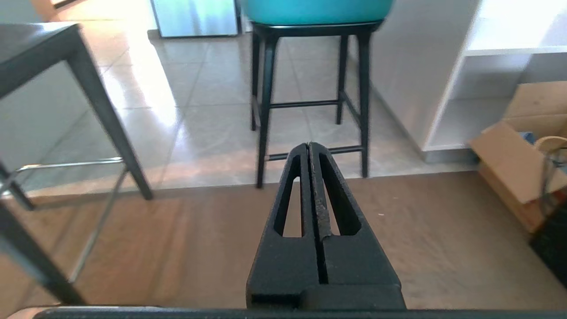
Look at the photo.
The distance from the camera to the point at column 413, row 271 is 0.803 metres.
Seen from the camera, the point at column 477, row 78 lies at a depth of 1.240 metres.
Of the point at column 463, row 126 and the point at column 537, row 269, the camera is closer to the point at column 537, row 269.
